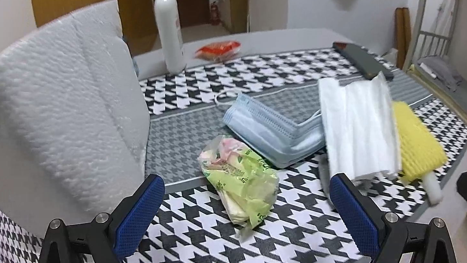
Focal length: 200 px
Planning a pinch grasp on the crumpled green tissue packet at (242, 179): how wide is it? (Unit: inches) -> 1.8 inches.
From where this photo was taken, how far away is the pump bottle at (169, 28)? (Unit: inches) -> 11.1 inches.
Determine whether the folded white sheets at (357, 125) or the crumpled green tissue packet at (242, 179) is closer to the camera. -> The crumpled green tissue packet.
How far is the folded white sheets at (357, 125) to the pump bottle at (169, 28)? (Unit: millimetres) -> 299 millimetres.
